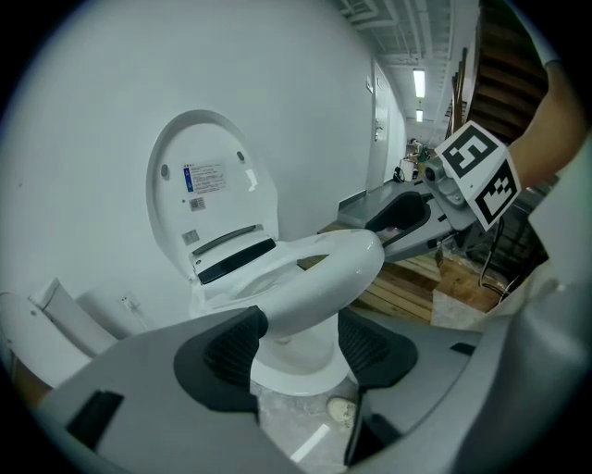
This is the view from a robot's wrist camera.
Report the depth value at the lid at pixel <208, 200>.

42.6 cm

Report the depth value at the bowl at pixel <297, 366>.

41.1 cm

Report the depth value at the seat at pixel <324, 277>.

10.0 cm

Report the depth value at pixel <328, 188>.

115.0 cm

